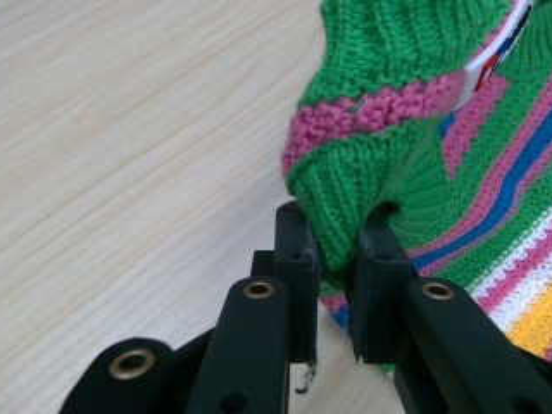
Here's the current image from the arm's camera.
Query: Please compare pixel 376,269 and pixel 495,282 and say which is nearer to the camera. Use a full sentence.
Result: Of pixel 376,269 and pixel 495,282, nearest the camera position is pixel 376,269.
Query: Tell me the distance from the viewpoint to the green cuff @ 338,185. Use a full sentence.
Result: The estimated depth of the green cuff @ 338,185 from the camera is 8.4 cm.
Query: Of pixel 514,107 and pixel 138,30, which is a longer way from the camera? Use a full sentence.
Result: Between pixel 514,107 and pixel 138,30, the object deeper in the scene is pixel 138,30.
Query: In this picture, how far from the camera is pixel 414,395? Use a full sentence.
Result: By my estimate, pixel 414,395 is 6.5 cm from the camera.
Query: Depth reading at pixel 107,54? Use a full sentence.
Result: The camera depth at pixel 107,54 is 25.8 cm.
